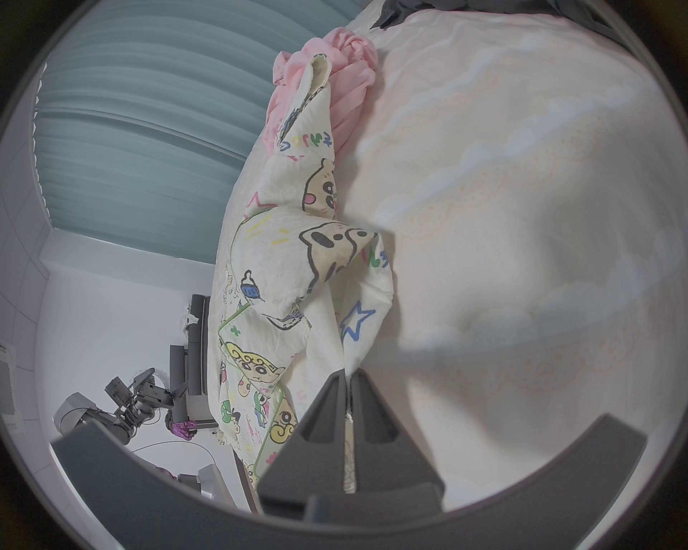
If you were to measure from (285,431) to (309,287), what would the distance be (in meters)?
0.142

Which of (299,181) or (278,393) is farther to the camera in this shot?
(278,393)

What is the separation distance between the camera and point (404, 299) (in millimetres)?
85

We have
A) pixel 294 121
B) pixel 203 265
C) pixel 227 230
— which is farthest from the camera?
pixel 203 265

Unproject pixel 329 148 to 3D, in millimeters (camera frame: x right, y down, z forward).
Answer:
(-11, -95, 122)

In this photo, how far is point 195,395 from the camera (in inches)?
56.43

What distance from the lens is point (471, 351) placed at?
2.32 inches

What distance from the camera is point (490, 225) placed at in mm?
62

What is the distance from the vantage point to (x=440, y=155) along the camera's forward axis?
0.270ft

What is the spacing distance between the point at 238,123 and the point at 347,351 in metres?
1.533

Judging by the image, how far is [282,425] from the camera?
0.128 metres

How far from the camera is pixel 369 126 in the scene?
13.4 centimetres

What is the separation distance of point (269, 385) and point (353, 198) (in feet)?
0.535

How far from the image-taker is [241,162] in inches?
46.58

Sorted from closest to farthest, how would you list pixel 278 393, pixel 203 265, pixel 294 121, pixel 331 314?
pixel 331 314 < pixel 294 121 < pixel 278 393 < pixel 203 265

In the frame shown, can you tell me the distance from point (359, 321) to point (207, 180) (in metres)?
1.786

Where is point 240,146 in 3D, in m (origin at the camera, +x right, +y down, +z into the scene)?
(-0.753, -0.941, 1.080)

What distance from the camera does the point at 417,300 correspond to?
3.16 inches

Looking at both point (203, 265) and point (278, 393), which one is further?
point (203, 265)

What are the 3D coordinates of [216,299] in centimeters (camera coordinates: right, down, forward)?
(-51.8, 9.8, 66.0)

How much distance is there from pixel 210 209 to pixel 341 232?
6.463 feet

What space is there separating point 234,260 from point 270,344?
0.195 ft

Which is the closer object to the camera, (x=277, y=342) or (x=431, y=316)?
(x=431, y=316)
